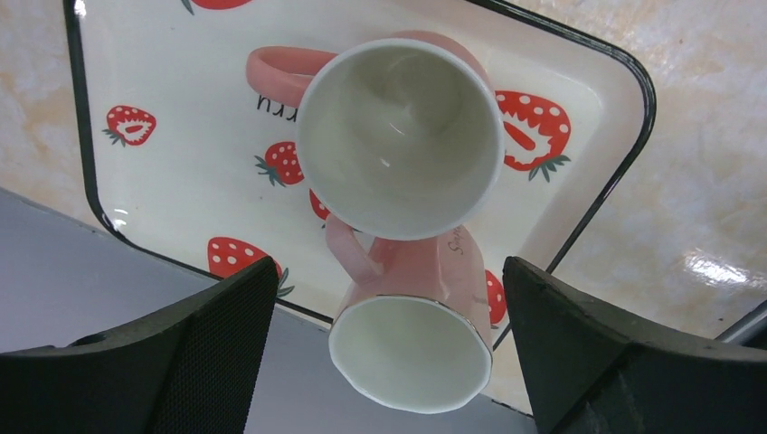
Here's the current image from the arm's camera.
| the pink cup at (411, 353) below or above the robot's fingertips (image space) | below |
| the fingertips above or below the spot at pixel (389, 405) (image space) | above |
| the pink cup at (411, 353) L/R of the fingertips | right |
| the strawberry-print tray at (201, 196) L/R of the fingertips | left |
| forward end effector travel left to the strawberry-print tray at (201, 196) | 13.0 cm |
